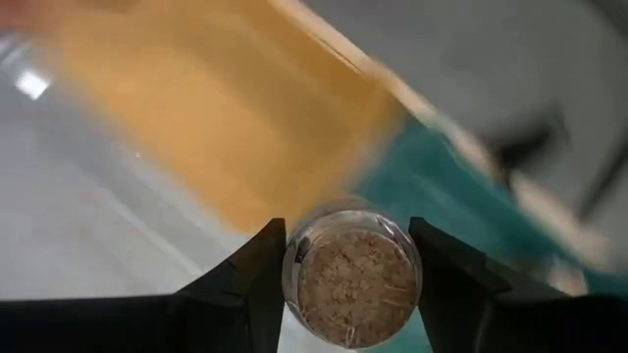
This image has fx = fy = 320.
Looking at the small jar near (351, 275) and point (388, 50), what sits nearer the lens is the small jar near (351, 275).
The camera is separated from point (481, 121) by twenty-nine centimetres.
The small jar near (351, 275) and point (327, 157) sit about nineteen centimetres from each other.
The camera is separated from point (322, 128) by twenty-eight centimetres.
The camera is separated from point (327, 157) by twenty-seven centimetres.
